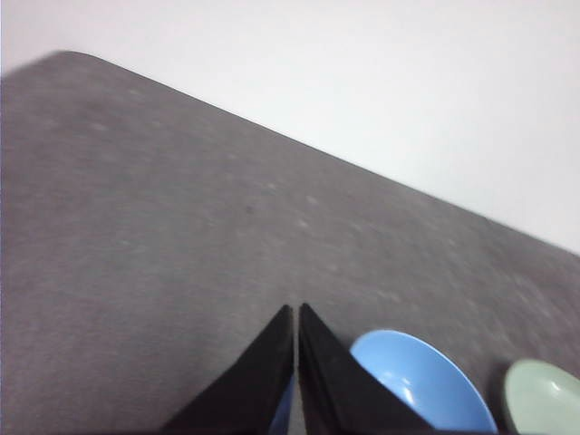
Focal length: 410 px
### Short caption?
Two dishes on a dark tabletop

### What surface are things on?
A dark grey-brown tabletop

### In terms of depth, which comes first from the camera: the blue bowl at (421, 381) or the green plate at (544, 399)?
the blue bowl

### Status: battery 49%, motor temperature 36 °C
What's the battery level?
The battery is at 49%.

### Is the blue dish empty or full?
The part of it in view looks empty.

